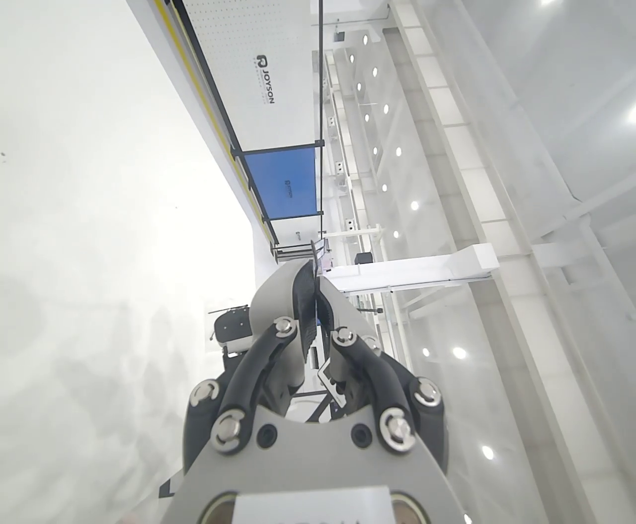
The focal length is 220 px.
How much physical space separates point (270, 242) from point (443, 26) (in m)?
4.881

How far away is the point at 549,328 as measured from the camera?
8.358 feet

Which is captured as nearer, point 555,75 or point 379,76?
point 555,75

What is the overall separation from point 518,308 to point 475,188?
171.7 centimetres

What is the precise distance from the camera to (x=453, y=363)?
11.683 ft

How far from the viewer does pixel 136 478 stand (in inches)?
8.62

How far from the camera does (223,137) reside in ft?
6.059

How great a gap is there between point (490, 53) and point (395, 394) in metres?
5.131

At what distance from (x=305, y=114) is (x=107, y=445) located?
214.0 centimetres

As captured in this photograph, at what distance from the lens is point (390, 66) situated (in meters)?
4.601

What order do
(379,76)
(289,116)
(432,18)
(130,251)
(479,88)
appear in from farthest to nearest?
(379,76)
(432,18)
(479,88)
(289,116)
(130,251)

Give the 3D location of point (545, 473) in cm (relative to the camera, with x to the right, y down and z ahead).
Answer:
(256.7, 224.5, 241.5)

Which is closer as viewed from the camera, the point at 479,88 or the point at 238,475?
the point at 238,475

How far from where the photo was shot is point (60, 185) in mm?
181

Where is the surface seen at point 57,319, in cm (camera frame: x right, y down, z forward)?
(-19.8, 3.9, 17.2)

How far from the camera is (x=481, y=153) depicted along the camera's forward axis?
3356mm

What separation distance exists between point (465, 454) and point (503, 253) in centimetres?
303.8

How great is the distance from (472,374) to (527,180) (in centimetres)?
276.3

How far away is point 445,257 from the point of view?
10.445ft

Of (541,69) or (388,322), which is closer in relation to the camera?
(541,69)

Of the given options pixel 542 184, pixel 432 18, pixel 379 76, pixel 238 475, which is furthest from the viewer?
pixel 379 76

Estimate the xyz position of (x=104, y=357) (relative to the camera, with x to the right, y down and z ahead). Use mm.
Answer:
(-194, 82, 206)

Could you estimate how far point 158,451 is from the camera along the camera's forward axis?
251mm
